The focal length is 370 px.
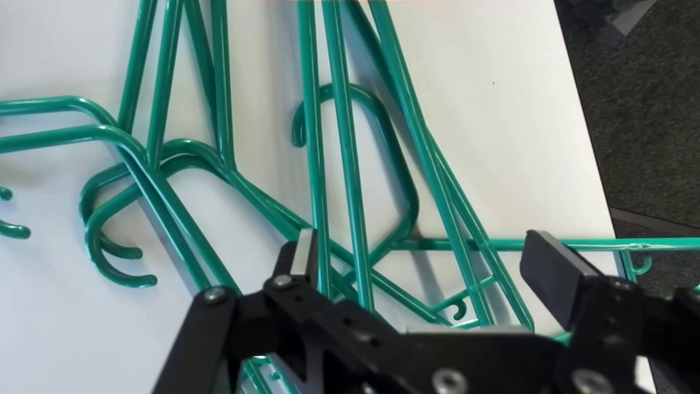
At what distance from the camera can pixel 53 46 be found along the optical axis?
224mm

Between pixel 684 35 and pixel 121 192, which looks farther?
pixel 684 35

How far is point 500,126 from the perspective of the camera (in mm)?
237

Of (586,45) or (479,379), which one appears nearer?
(479,379)

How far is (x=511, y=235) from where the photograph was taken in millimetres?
256

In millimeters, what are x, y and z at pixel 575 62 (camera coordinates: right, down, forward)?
(579, -336, 937)

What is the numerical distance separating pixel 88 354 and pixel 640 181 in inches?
49.32

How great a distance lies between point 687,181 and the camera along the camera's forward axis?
1.023 meters

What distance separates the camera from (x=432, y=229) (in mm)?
255

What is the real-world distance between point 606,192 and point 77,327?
1.191 meters

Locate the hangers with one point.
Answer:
[353,178]

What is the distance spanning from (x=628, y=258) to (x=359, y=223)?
19.1 cm

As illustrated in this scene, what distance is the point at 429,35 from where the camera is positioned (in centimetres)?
22.2

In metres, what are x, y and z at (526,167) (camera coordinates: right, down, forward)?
(0.119, -0.019, 0.244)

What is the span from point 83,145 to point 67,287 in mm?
105

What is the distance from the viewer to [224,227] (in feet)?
0.831

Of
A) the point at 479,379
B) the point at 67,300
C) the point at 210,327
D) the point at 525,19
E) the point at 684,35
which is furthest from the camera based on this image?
the point at 684,35

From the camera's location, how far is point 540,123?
236mm
